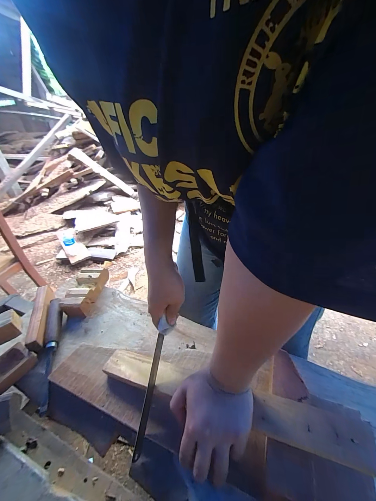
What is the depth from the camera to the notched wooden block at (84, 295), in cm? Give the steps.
Opposite edges: (103, 268), (74, 317)
Physical size across the view: about 15.9 cm
Size in the image = sqrt((103 - 74)^2 + (317 - 268)^2) = 57 px
Focal length: about 210 px
Distance from the camera = focal length * physical size / size in the image = 210 * 15.9 / 57 = 58.6 cm
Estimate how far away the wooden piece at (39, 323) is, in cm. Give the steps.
Opposite edges: (46, 285), (31, 351)
Physical size across the view: about 16.4 cm
Size in the image = sqrt((46 - 31)^2 + (351 - 285)^2) = 68 px
Distance from the camera = focal length * physical size / size in the image = 210 * 16.4 / 68 = 50.6 cm
